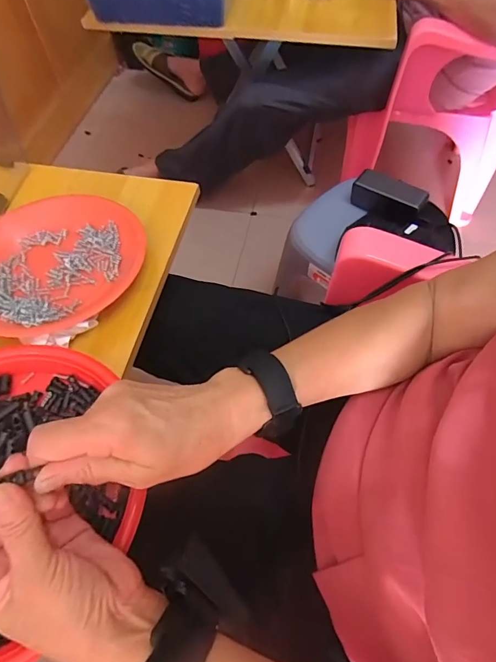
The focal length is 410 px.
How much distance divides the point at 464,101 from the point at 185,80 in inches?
39.31

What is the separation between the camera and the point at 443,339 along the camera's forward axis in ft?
1.03

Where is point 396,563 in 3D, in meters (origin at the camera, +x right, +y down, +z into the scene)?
(0.100, 0.155, 0.278)

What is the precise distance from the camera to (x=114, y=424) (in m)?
0.24

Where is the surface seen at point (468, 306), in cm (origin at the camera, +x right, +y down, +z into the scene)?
(16.1, -1.9, 29.0)

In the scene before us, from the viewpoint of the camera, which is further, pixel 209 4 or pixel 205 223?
pixel 205 223

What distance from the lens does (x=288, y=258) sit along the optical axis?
79.3 centimetres

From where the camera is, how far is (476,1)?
2.273ft

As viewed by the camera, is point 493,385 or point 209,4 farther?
point 209,4

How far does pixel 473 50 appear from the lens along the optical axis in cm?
73.0

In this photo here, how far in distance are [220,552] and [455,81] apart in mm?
1006

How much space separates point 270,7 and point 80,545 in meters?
1.19

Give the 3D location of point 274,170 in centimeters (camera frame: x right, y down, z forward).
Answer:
(8.1, -47.8, 118.1)

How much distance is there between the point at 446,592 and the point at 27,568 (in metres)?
0.23

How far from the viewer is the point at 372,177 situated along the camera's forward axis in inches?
28.39

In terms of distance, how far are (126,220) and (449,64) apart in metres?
0.77

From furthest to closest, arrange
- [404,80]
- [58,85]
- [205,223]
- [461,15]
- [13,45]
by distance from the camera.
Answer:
[58,85]
[13,45]
[205,223]
[404,80]
[461,15]

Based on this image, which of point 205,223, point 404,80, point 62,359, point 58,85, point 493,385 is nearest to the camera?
point 493,385

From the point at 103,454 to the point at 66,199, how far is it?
35.4 cm

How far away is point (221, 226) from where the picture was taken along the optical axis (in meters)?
1.12

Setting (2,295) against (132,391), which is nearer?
(132,391)

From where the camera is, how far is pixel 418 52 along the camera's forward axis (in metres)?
0.75

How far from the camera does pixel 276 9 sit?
0.99 metres
